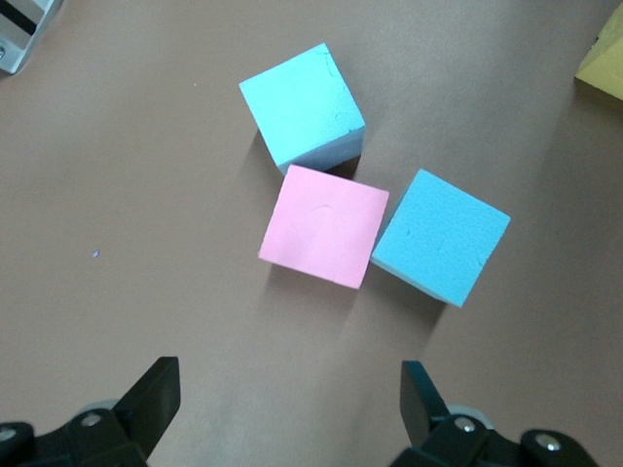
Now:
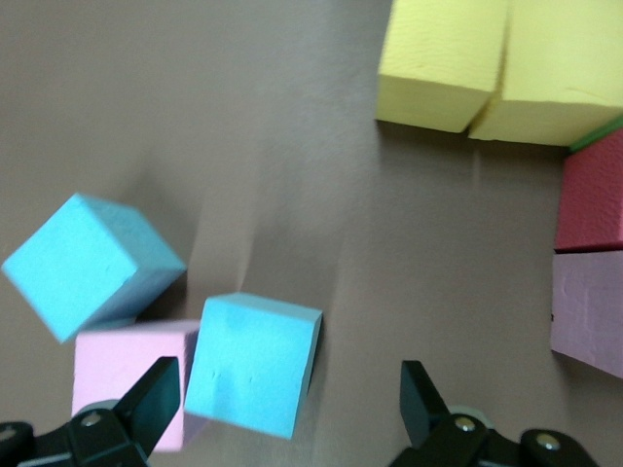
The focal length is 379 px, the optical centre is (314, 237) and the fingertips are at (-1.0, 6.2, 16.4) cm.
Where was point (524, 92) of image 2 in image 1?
out of view
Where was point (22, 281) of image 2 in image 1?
[252, 104]
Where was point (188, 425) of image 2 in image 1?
[368, 271]
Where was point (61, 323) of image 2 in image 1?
[280, 150]
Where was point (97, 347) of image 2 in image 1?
[307, 181]
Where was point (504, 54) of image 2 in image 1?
out of view
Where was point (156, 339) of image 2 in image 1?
[363, 189]
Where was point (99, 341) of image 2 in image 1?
[311, 176]
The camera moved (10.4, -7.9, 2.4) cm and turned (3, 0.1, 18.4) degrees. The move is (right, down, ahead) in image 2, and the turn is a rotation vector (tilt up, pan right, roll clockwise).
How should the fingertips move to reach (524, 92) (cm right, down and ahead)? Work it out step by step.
Same point in image 1: out of view, so can't triangulate
Estimated depth ~ 19.2 cm
Right of the camera ~ 10.8 cm
Down from the camera ~ -7.4 cm
From the fingertips = (right, down, depth) - fingertips = (10.8, -7.4, 19.2) - (-1.0, 6.2, 16.4) = (11.8, -13.6, 2.8) cm
Between the fingers? no
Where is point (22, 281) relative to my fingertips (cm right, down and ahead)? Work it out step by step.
Same point in image 1: (252, 104)
Lens distortion: small
With the camera's turn undone = (252, 104) rotated by (-3, -0.1, -18.4) degrees = (217, 151)
Disparity in x = 217 - 22 = 195 px
Pixels from centre = 217 - 314 = -97 px
Depth = (focal length * move right - pixels from centre * move ahead) / disparity = (379 * 10.4 - (-97) * 2.4) / 195 = (3941.6 - (-232.8)) / 195 = 4174.4 / 195 = 21.4 cm
Right of the camera ~ -16.7 cm
Down from the camera ~ 2.5 cm
From the fingertips = (right, down, depth) - fingertips = (-16.7, 2.5, 21.4) - (-1.0, 6.2, 16.4) = (-15.7, -3.7, 5.0) cm
Between the fingers? no
